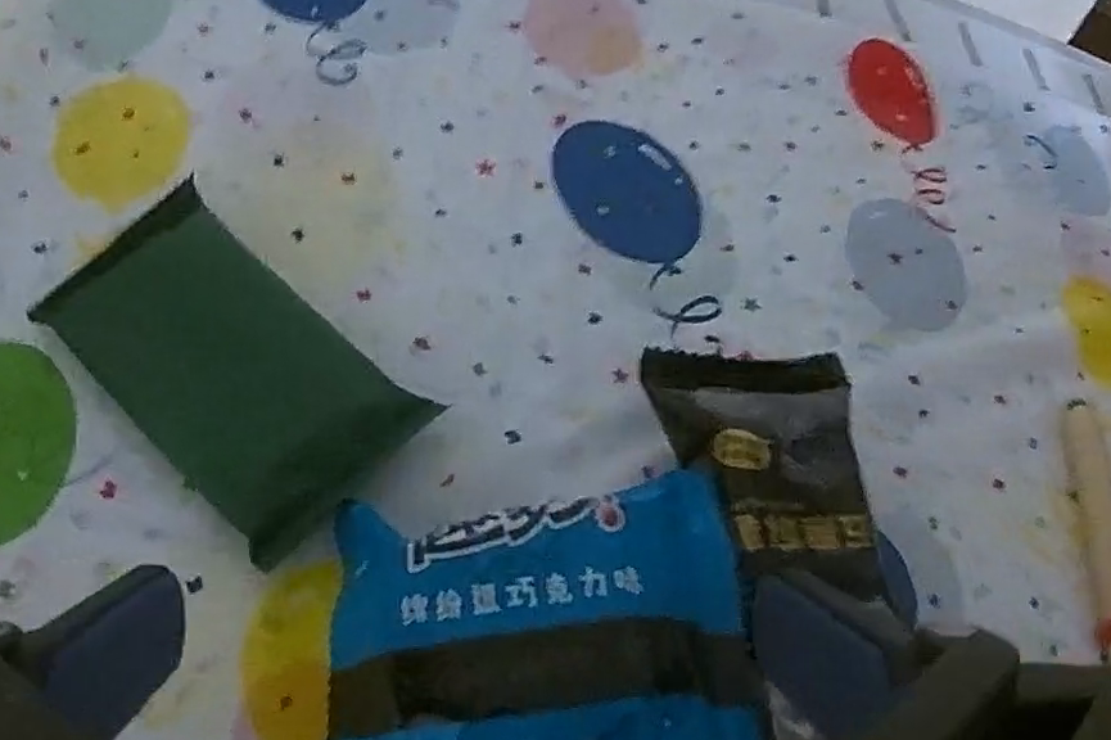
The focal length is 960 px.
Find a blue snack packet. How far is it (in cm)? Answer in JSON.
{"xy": [536, 649], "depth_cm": 16.0}
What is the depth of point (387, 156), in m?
0.259
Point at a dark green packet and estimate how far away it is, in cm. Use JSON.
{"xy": [227, 366], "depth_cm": 20.4}
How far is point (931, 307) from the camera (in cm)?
26.9
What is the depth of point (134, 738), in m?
0.167
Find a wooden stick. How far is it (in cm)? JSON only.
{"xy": [1097, 520], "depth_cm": 23.6}
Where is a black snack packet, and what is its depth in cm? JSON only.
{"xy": [767, 456], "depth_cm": 19.9}
